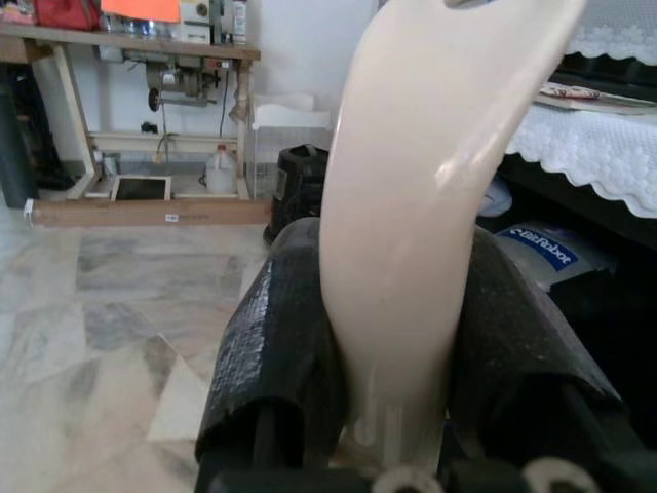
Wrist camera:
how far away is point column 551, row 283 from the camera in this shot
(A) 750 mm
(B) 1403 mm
A

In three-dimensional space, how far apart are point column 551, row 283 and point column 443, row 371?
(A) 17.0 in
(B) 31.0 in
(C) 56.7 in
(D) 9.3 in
B

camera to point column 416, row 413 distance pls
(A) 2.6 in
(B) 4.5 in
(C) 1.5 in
A

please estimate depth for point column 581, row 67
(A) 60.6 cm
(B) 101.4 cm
B

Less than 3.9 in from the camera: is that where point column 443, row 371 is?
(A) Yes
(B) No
A

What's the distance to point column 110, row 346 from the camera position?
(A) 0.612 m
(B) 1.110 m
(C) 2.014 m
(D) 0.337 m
B

